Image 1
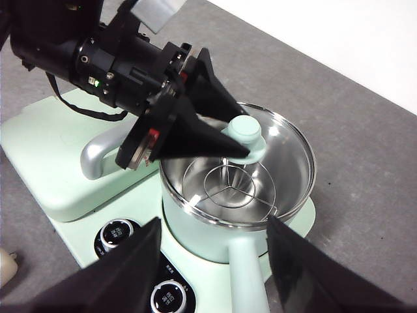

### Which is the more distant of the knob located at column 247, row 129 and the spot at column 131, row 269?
The knob located at column 247, row 129.

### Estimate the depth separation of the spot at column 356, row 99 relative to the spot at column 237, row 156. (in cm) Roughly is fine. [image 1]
36cm.

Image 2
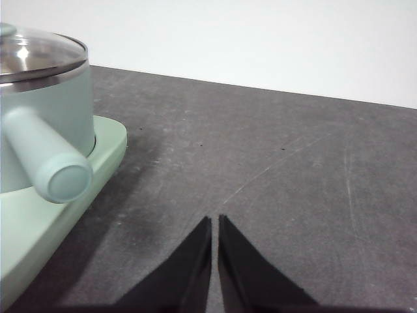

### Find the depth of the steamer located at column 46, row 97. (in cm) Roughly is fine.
22cm.

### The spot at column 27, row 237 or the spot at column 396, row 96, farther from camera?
The spot at column 396, row 96.

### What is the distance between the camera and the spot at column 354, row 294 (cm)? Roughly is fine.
25cm.

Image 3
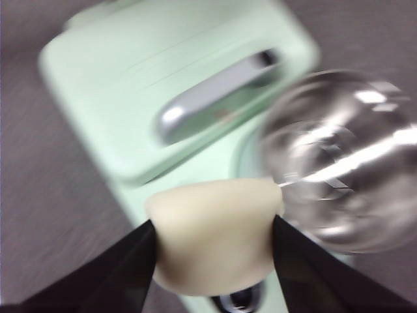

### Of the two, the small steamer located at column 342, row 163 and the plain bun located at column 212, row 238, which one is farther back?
The small steamer.

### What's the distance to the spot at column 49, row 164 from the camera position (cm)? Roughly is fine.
34cm.

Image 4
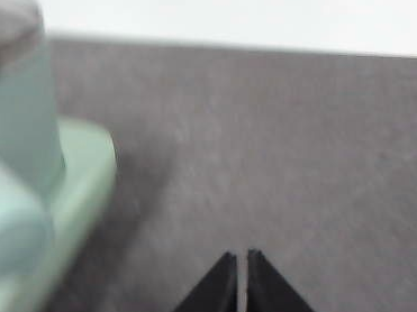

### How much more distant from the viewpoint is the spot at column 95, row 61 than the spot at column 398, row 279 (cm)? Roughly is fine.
37cm.

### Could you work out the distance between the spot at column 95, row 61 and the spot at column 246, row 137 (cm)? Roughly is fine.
29cm.

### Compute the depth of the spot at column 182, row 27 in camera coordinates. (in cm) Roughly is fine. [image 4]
73cm.

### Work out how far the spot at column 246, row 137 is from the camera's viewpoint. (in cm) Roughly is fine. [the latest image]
49cm.

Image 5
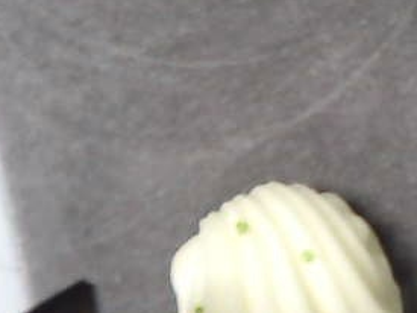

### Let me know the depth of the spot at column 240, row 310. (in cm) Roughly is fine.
16cm.

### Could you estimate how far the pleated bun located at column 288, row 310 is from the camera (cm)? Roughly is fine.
15cm.

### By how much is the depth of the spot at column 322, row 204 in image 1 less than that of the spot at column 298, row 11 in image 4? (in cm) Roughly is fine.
24cm.

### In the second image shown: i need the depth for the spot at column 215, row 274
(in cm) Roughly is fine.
25cm.

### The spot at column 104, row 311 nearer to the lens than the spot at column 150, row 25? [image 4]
Yes.

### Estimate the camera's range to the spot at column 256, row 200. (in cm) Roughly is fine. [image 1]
34cm.

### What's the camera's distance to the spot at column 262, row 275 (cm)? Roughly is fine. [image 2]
8cm.

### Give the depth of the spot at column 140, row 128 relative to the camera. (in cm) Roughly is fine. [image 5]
19cm.

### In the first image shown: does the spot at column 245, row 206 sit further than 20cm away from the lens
Yes.

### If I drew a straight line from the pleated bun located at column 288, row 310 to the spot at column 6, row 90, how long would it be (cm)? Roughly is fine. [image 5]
10cm.

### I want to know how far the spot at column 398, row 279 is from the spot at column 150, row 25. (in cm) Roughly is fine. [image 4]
54cm.

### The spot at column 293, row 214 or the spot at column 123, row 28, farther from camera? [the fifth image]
The spot at column 123, row 28.

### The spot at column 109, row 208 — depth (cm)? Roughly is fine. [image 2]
31cm.

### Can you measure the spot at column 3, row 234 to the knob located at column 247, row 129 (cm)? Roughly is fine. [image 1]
33cm.

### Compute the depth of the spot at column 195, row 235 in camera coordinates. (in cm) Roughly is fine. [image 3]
10cm.

